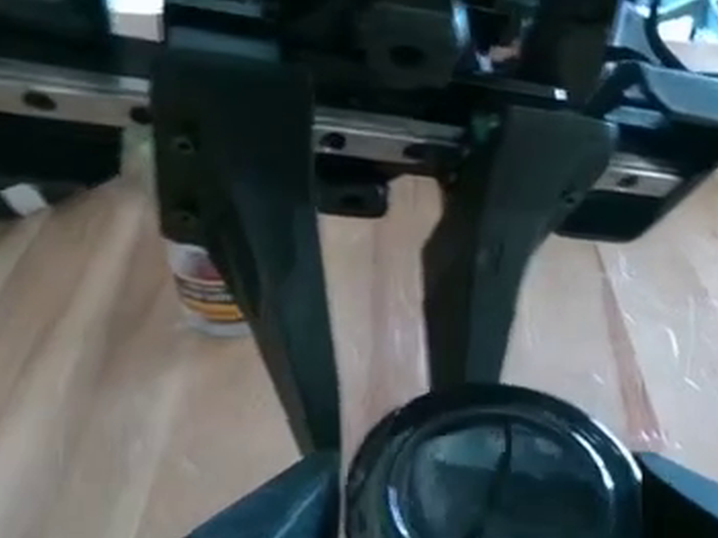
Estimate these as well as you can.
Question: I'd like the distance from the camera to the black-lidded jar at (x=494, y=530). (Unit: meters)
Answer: 0.091 metres

